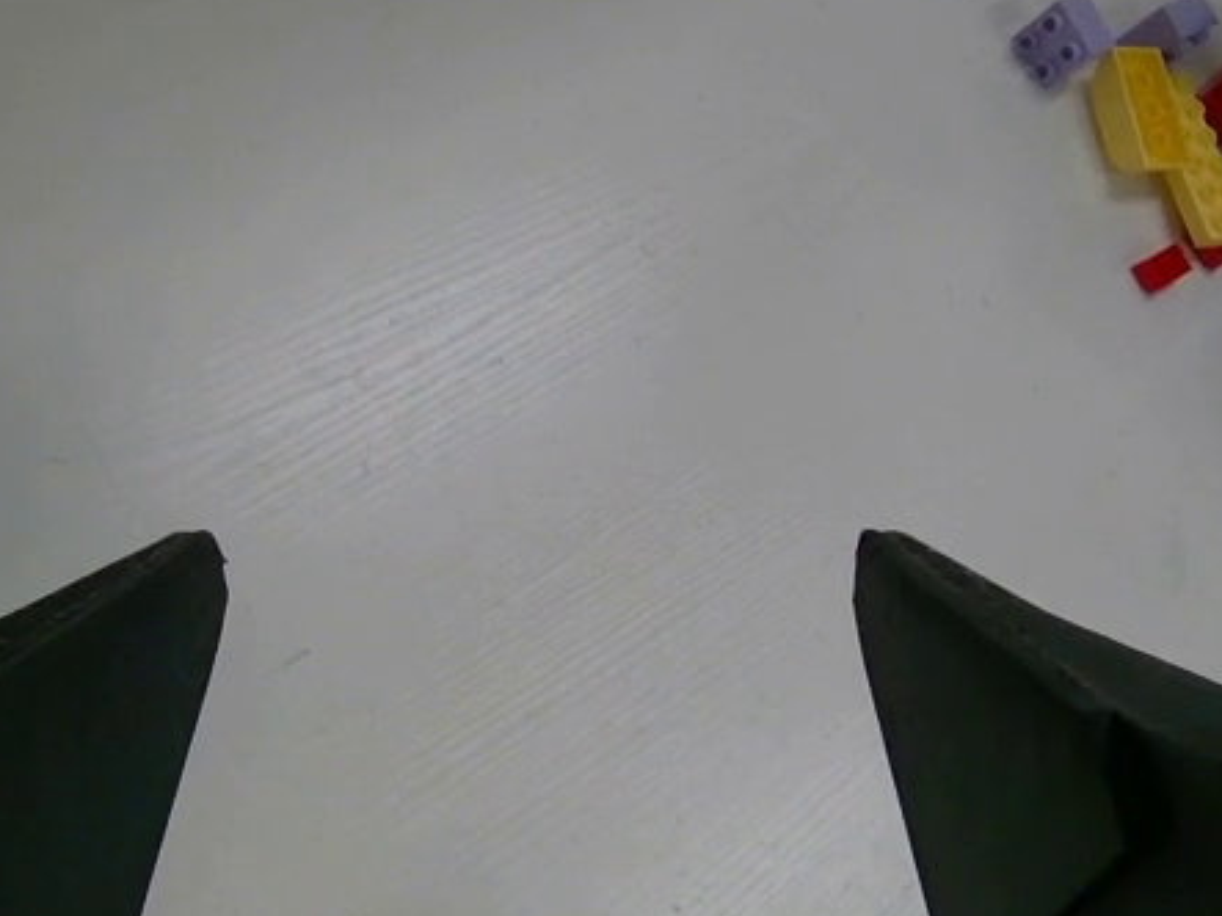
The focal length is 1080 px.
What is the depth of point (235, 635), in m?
0.348
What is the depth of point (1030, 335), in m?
0.484
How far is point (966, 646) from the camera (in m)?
0.108
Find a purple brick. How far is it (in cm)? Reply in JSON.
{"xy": [1071, 34], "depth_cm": 49.8}
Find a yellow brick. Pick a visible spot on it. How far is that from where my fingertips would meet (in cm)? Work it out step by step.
Where the fingertips would meet: pixel (530, 555), depth ≈ 14.9 cm
Yellow brick: pixel (1132, 92), depth ≈ 51.2 cm
Ahead = object depth − fingertip depth = 51.2 − 14.9 = 36.3 cm
Right of the fingertips ≈ 27.3 cm
Down from the fingertips ≈ -18.1 cm
Distance = √(ahead² + right² + down²) = √(36.3² + 27.3² + (-18.1)²) = 48.9 cm
